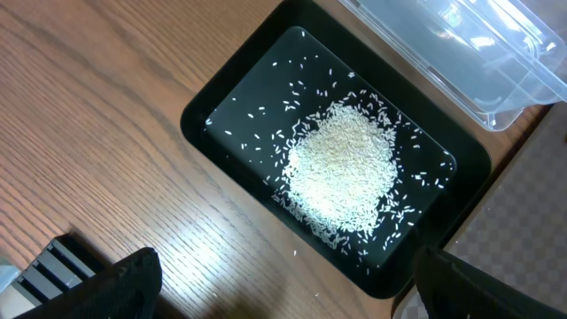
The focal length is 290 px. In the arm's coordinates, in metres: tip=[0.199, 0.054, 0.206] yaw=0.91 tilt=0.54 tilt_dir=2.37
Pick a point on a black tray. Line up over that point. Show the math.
Black tray: pixel (299, 36)
Going straight down, the gripper lands at: (271, 207)
Offset right in the image ≈ 0.030 m
Offset up in the image ≈ 0.190 m
Image right, in the arm's axes = (cos(yaw), sin(yaw)) = (cos(0.91), sin(0.91)) = (0.614, 0.790)
Image up, in the arm's axes = (-sin(yaw), cos(yaw)) = (-0.790, 0.614)
Move = offset right × image right + offset up × image up = 0.030 × (0.614, 0.790) + 0.190 × (-0.790, 0.614) = (-0.132, 0.140) m
Goal = tip + move = (0.199, 0.054) + (-0.132, 0.140) = (0.067, 0.194) m
Distance to move = √((-0.132)² + 0.140²) = 0.192 m
Lined up already (within 0.02 m)? 0.192 ≥ 0.02, so no
